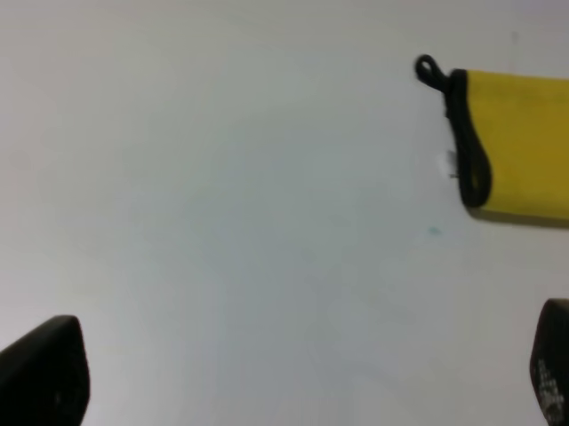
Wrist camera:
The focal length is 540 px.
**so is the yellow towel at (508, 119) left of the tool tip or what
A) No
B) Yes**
A)

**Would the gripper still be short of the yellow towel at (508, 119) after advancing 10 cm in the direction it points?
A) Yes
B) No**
A)

